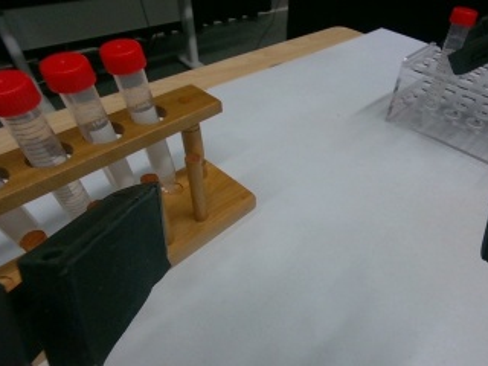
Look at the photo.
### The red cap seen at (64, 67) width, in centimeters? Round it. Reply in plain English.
The real-world width of the red cap seen at (64, 67) is close to 2 centimetres.

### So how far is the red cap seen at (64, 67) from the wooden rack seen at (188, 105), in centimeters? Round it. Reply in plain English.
The actual distance between the red cap seen at (64, 67) and the wooden rack seen at (188, 105) is close to 8 centimetres.

